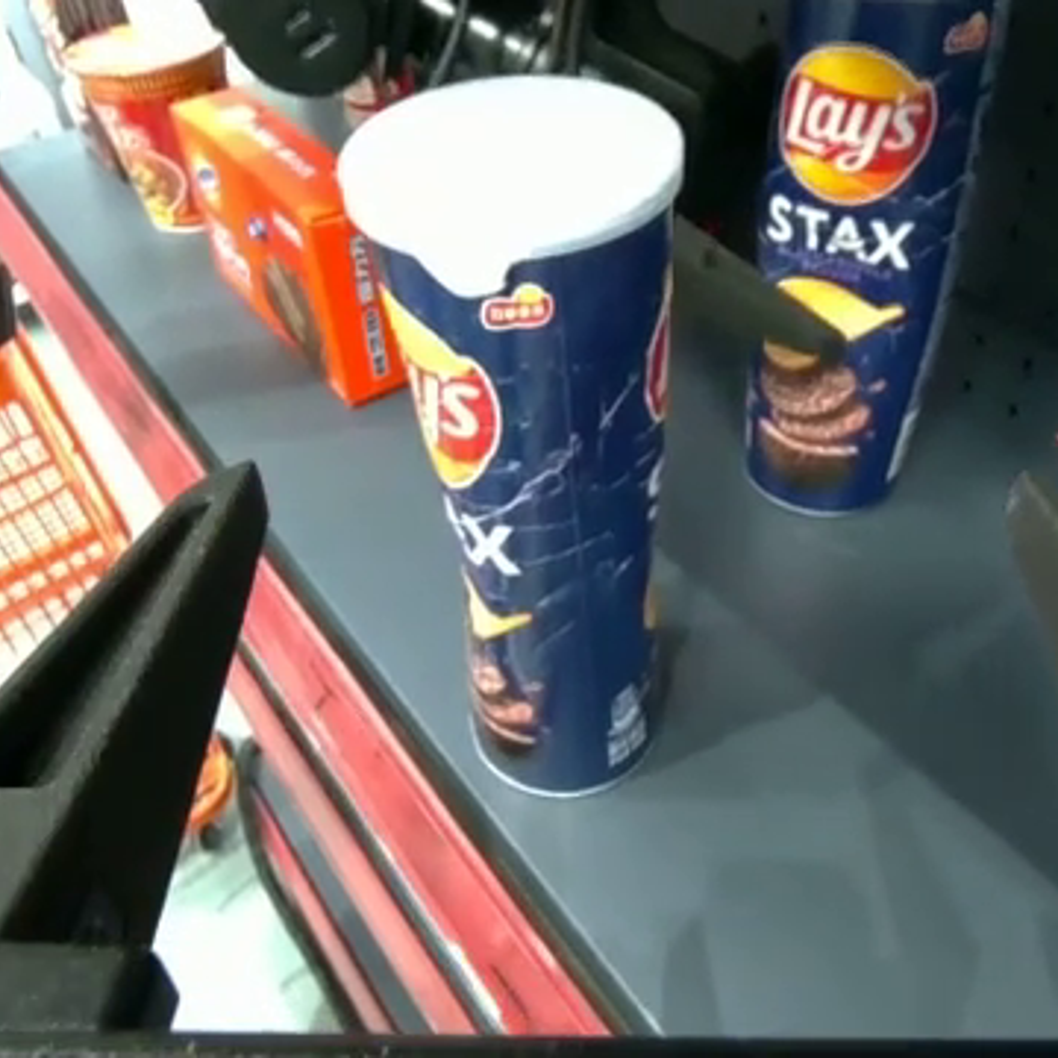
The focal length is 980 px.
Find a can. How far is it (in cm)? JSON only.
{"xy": [889, 57], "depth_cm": 28.3}
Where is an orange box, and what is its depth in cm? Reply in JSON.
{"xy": [289, 245], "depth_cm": 44.2}
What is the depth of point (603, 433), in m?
0.206
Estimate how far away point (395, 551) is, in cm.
41.0
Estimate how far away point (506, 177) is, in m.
0.181
